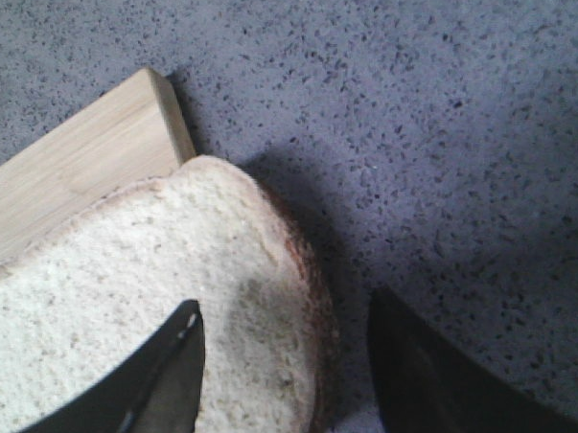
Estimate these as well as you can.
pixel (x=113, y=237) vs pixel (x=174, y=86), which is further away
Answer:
That would be pixel (x=174, y=86).
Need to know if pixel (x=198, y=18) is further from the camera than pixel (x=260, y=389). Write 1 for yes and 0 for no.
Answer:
1
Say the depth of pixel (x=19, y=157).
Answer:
Its depth is about 0.216 metres.
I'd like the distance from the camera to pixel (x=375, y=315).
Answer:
Its depth is about 0.104 metres.
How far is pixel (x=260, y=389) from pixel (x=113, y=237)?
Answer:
Straight line: 0.072 metres.
